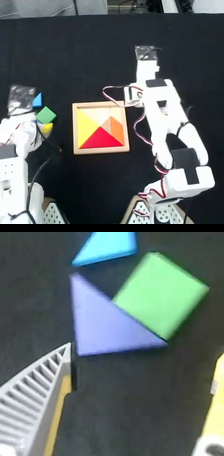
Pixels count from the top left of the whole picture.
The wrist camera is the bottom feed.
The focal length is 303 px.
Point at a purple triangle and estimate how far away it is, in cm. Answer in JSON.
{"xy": [100, 325], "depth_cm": 16.4}
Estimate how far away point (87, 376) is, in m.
0.171
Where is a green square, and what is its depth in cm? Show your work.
Position in the image: (160, 292)
Endpoints: (140, 322), (180, 267)
Size in pixels = sqrt((180 - 140)^2 + (322 - 267)^2) = 68 px
True size: about 3.6 cm
Depth = focal length * true size / size in pixels = 303 * 3.6 / 68 = 16.0 cm
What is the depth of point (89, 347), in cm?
16.3
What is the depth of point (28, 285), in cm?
18.9
